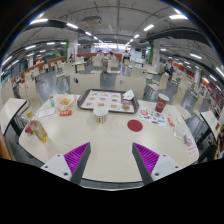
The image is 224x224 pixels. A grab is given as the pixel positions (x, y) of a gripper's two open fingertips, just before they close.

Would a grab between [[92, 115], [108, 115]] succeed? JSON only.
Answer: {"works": true}

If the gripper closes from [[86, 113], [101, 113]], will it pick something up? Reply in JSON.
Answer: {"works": false, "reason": "finger_hits_object"}

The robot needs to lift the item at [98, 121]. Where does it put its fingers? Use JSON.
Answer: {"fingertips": [[92, 115], [108, 115]]}

